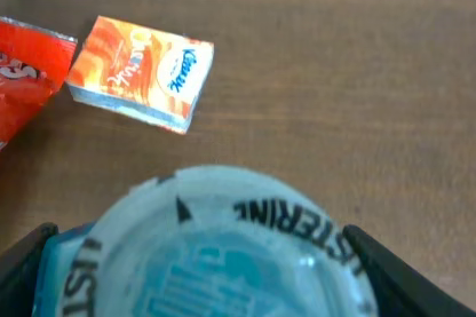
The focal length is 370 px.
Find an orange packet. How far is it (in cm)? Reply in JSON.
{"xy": [139, 71], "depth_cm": 21.4}
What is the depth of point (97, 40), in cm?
22.5
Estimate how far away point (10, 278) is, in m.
0.07
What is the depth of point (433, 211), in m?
0.21
